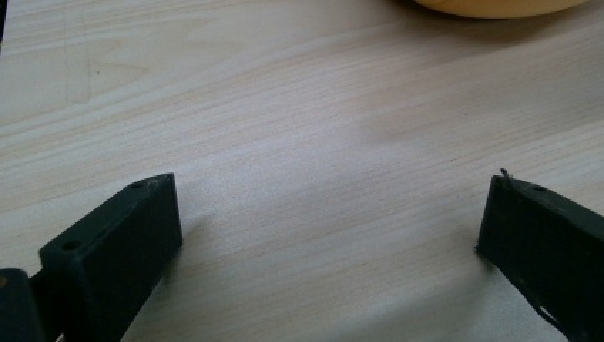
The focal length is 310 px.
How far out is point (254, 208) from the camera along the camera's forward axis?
0.451 ft

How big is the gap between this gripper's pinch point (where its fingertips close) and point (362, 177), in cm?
3.6

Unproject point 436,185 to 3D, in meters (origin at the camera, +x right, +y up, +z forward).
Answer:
(0.062, -0.007, 0.142)

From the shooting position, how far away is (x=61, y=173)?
0.141 metres

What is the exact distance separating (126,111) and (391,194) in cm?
13.6

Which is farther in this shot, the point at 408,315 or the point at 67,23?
the point at 67,23

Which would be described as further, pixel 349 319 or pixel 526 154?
pixel 526 154

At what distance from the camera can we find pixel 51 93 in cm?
15.8

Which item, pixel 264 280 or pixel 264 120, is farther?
pixel 264 120

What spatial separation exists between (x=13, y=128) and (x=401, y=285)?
0.194m

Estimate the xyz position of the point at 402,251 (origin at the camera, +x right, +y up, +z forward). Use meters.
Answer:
(0.042, -0.034, 0.130)

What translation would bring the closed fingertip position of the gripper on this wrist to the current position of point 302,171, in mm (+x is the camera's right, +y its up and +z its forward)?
(-9, 7, 31)

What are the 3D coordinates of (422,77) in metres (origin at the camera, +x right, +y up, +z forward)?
(0.065, 0.051, 0.168)

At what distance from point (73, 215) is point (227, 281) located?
7.5 centimetres

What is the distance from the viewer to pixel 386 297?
0.404ft

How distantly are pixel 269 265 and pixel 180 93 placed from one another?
10.0cm

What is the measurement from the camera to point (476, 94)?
0.163 m

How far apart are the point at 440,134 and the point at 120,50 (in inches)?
7.00

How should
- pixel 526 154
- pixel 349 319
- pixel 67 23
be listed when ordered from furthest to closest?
pixel 67 23
pixel 526 154
pixel 349 319

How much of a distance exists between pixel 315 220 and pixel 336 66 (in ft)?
0.287

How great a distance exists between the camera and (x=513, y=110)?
0.159 m

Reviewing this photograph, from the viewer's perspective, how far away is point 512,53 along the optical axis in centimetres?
17.5

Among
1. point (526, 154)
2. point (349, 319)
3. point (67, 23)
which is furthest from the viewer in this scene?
point (67, 23)

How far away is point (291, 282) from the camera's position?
0.125m

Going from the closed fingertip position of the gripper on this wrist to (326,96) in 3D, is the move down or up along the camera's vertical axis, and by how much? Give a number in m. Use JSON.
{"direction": "up", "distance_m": 0.047}

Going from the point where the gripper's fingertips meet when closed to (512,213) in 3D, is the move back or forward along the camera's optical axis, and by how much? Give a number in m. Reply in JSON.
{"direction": "back", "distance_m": 0.029}

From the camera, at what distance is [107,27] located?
0.177 m
